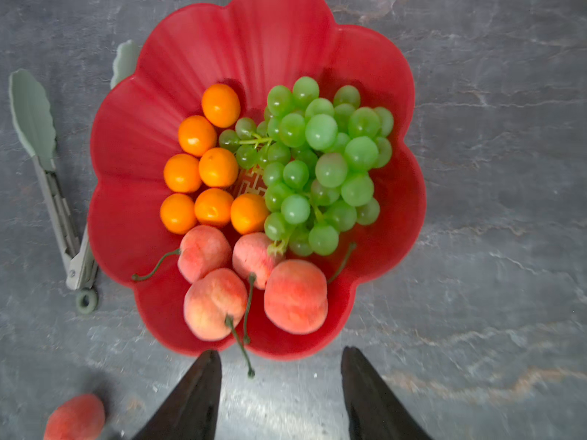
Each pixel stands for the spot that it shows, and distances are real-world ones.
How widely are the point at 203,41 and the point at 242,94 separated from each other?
0.154ft

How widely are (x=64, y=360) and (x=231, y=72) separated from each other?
1.036 ft

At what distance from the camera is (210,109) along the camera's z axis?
205 millimetres

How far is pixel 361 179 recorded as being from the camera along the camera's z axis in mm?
139

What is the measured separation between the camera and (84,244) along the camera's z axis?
8.92 inches

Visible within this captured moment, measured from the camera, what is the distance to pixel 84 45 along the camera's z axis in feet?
0.895

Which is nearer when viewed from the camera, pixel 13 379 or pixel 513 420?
pixel 513 420

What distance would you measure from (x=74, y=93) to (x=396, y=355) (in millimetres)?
409

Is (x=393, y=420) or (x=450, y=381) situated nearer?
(x=393, y=420)

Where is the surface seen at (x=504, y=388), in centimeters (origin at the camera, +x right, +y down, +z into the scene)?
(14.6, 11.0, 18.2)

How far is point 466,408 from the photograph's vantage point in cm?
18.4

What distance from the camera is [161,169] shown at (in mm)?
223

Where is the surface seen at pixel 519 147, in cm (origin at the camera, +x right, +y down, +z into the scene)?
(16.5, -5.0, 19.2)

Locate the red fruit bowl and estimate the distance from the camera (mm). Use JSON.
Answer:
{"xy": [116, 152], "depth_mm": 204}

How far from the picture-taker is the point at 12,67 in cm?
29.1

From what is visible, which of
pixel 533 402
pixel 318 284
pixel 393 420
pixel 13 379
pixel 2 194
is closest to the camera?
pixel 393 420

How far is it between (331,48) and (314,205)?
0.107 m

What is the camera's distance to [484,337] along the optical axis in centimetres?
18.6
